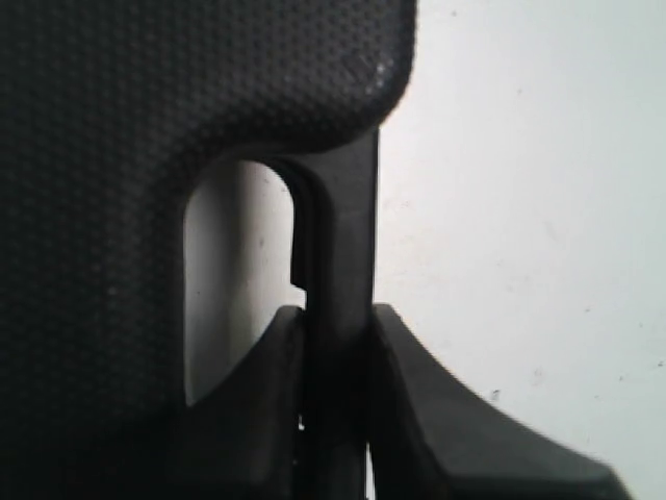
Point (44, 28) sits 0.070 metres from the camera.
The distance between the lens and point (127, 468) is 0.054 metres.
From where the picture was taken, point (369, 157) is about 0.102 metres away.
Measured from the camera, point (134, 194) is 0.077 metres away.
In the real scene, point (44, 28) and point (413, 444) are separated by 0.074 metres, point to point.
